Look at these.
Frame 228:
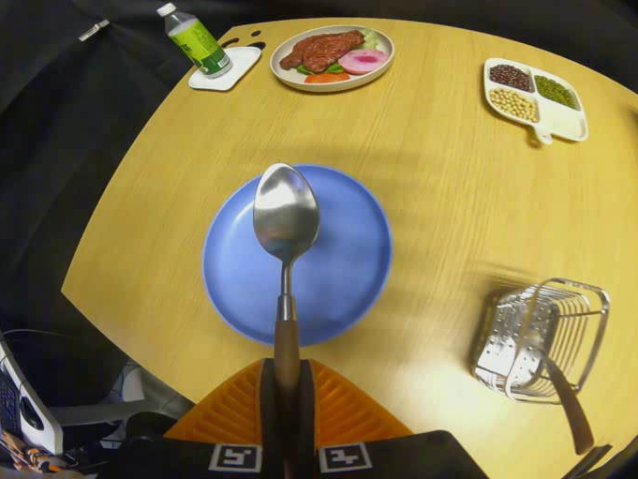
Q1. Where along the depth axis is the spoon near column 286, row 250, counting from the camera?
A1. 17.1 centimeters

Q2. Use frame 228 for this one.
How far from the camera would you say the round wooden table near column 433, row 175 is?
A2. 32.1 centimeters

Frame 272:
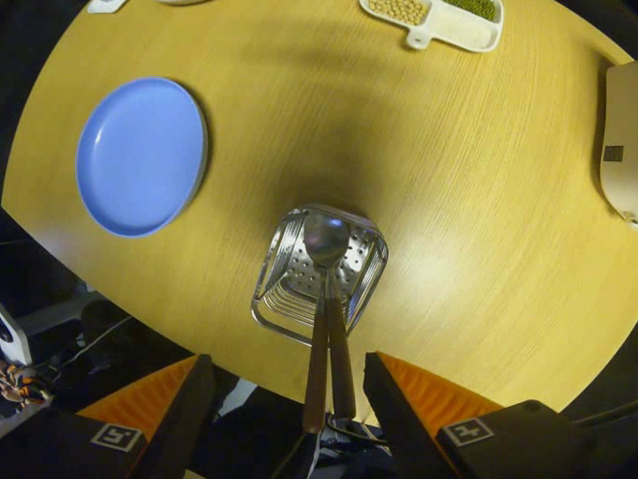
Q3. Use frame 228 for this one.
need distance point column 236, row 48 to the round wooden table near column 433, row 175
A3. 51.7 centimeters

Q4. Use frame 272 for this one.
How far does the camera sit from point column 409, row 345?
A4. 28.5 centimeters

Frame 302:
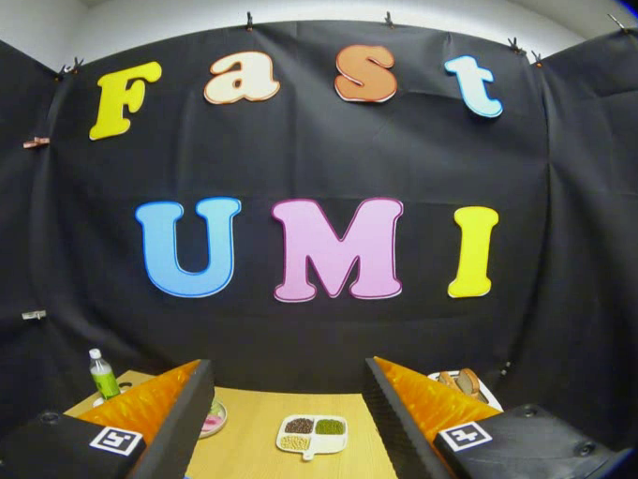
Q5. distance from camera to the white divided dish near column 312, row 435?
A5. 55.5 centimeters

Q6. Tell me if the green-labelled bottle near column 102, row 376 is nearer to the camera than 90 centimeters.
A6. yes

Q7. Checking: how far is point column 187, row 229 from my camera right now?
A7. 78.4 centimeters

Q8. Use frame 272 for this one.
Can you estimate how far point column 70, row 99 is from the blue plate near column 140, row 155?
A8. 23.5 centimeters

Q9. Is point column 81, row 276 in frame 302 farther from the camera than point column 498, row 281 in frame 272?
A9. yes

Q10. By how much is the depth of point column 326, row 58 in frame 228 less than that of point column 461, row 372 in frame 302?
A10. 10.8 centimeters

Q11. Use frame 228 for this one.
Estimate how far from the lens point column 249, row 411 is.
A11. 9.0 centimeters

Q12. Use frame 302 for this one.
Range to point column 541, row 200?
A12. 82.5 centimeters

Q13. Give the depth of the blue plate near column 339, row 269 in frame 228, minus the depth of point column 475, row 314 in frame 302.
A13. -51.0 centimeters

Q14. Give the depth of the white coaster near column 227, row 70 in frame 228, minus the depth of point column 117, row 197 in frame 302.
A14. -28.8 centimeters

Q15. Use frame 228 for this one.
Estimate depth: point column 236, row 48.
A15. 51.1 centimeters

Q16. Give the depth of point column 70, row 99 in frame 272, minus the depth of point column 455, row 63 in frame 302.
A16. -50.2 centimeters

